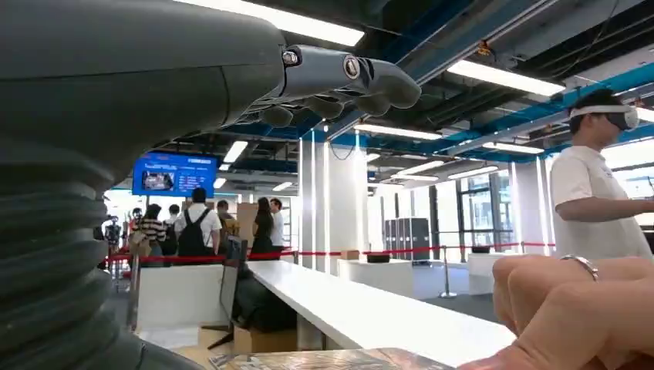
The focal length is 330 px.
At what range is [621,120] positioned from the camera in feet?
4.484

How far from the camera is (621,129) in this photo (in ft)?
4.531
